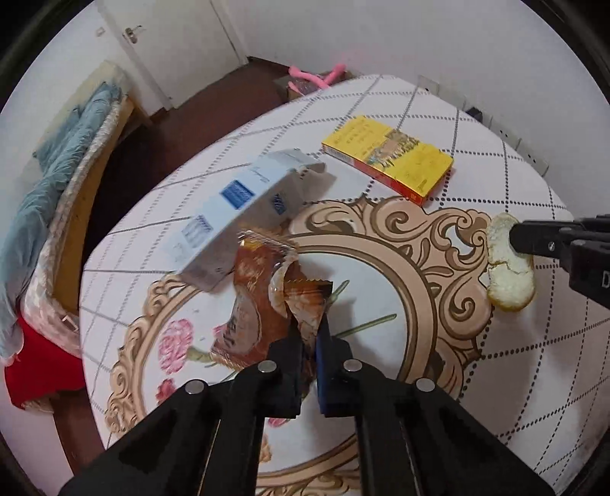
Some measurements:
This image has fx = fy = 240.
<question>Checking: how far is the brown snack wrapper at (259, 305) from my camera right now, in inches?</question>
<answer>It's about 5.1 in away.</answer>
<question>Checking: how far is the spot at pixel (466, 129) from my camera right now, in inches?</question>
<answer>It's about 7.1 in away.</answer>
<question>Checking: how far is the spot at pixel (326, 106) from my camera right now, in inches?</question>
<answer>It's about 9.4 in away.</answer>
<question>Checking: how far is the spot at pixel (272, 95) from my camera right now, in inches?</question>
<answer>It's about 45.3 in away.</answer>
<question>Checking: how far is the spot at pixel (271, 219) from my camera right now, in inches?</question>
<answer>It's about 6.7 in away.</answer>
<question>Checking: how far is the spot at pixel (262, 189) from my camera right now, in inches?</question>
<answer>It's about 6.1 in away.</answer>
